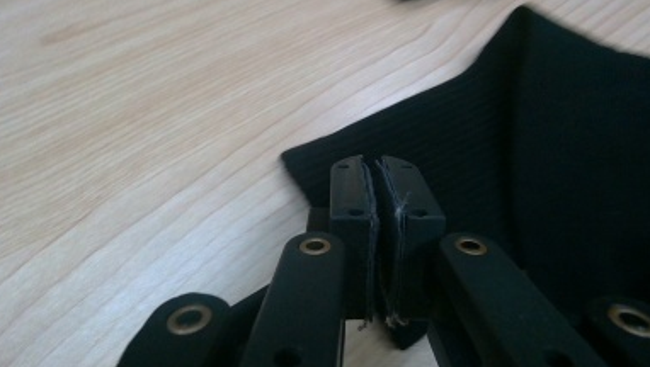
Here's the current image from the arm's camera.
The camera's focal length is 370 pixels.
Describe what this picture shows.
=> A black gripper with its jaws nearly closed is positioned over dark, ribbed fabric lying on a pale wood-grain surface.
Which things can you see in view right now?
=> I can see my two black gripper fingers, a piece of dark fabric, a wood-grain surface and a small bit of something dark at the top edge.
What's the depth to the black ribbed cloth at 572,169? Answer in millimeters. Just the number.
=> 125
Say which is more distant from the camera: the spot at 74,133 or the spot at 582,265.
=> spot at 74,133
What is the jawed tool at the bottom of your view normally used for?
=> It is normally used for grasping, holding and moving objects.
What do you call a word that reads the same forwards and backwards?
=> It is called a palindrome.
